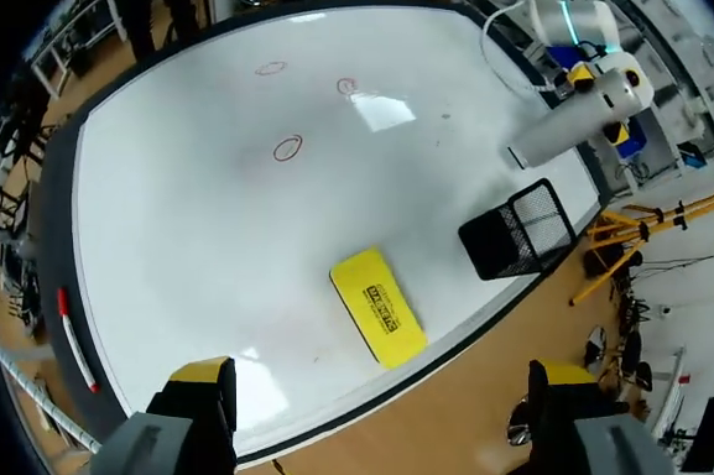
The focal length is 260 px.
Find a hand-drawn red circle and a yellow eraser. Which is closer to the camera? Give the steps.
Hand-drawn red circle: pixel (290, 146), depth ≈ 26.3 cm
Yellow eraser: pixel (364, 281), depth ≈ 23.1 cm
Comparison: 23.1 < 26.3
Closer to the camera: yellow eraser
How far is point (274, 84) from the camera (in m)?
0.273
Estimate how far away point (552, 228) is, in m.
0.236
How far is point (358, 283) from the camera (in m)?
0.229
